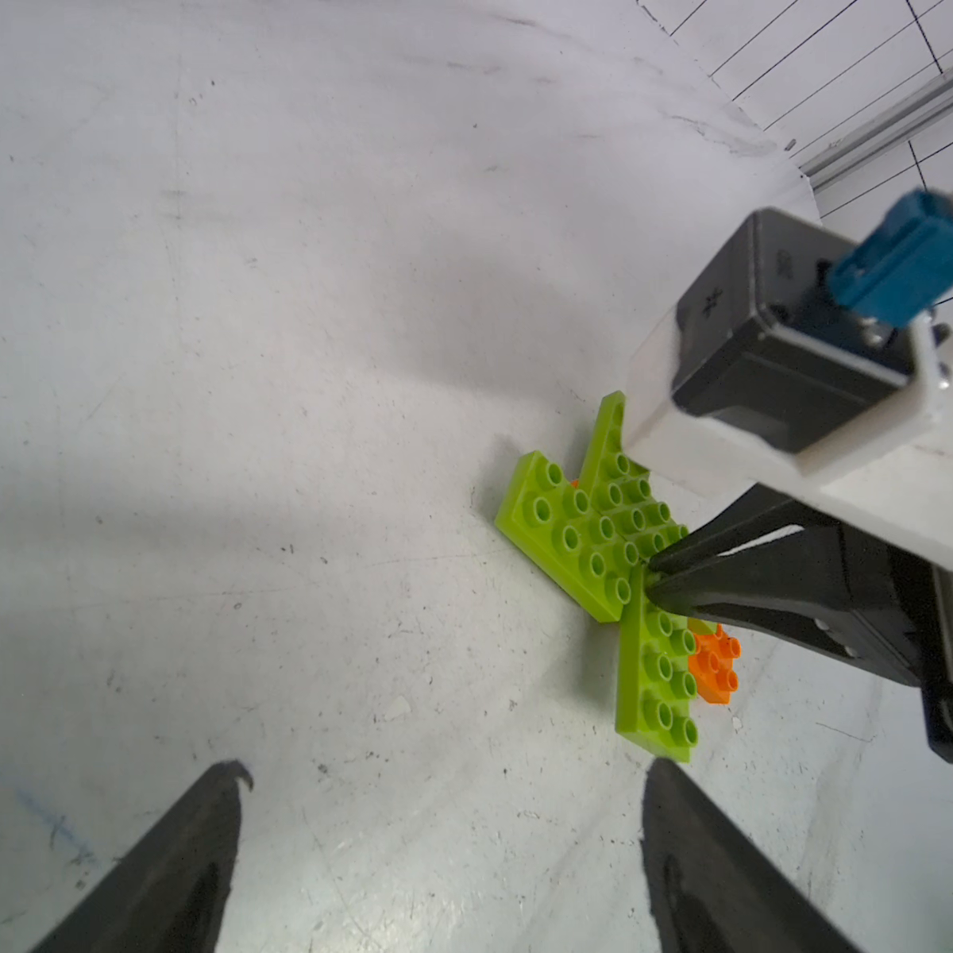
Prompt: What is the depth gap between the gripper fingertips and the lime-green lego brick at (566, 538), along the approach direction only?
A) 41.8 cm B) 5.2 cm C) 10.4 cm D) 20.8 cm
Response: C

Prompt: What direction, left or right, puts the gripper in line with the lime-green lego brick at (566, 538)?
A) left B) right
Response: B

